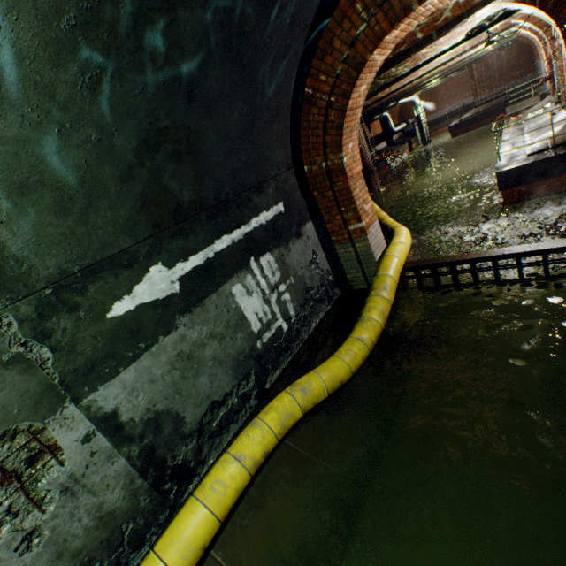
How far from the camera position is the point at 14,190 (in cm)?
195

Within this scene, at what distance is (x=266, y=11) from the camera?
2809 mm

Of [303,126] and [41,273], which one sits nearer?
[41,273]

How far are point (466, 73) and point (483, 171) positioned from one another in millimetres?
17101

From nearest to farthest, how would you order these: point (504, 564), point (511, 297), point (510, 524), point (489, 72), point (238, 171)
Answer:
point (504, 564), point (510, 524), point (238, 171), point (511, 297), point (489, 72)

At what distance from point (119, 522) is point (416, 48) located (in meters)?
10.7

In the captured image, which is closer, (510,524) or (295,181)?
(510,524)

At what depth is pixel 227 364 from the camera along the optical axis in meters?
3.56

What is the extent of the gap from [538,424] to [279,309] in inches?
125

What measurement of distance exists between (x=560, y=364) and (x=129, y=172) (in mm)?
5055

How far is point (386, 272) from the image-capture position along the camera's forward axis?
4953mm

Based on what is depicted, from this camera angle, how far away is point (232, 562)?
2.70 meters

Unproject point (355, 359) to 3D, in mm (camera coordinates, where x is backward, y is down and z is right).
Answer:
(-4082, 1103, 1052)

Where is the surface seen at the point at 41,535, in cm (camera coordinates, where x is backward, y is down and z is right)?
(-215, 192, -184)

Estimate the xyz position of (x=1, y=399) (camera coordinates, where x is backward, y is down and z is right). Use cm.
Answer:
(-205, 84, -205)

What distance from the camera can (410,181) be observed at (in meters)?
33.9

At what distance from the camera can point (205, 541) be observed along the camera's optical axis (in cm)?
262

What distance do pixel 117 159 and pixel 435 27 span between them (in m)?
8.41

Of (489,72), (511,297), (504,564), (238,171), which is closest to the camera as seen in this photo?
(504,564)

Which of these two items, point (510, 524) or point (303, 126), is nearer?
point (510, 524)

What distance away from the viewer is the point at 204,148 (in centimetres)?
317

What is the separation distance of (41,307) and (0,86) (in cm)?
148

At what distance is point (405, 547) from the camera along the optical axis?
247 cm
